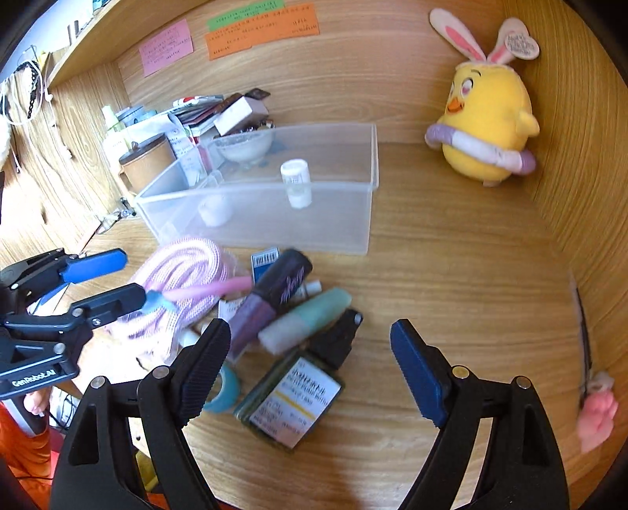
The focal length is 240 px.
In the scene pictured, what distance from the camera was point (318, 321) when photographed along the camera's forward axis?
0.503 ft

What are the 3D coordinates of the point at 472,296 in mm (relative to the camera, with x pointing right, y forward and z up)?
(132, 163, -29)

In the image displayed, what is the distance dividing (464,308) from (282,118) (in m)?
0.410

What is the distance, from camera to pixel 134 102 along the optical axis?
14.81 inches

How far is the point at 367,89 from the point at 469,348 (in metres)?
0.390

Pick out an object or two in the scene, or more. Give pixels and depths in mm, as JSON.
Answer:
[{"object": "dark green bottle", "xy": [294, 392], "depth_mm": 105}, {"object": "small white bottle", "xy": [295, 173], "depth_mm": 235}, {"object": "purple tube", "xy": [271, 294], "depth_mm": 154}, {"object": "yellow plush chick", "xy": [487, 130], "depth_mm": 189}, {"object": "pink pen", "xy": [212, 290], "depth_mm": 162}, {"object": "teal tape roll", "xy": [224, 392], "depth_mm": 131}]

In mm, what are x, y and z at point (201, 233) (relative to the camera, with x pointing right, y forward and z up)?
(-114, 240, 30)

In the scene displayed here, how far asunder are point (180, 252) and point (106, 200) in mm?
407

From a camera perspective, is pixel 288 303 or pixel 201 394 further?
pixel 288 303

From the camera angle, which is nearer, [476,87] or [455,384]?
[455,384]

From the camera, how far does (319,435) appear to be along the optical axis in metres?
0.119

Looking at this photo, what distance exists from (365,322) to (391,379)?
0.047 metres

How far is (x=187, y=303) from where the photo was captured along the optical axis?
16.0 cm

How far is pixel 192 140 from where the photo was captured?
0.336 metres

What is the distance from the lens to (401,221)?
0.237 m

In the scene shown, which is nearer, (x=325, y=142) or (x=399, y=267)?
(x=399, y=267)

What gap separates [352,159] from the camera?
11.61 inches

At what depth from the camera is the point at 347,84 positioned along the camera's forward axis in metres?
0.321
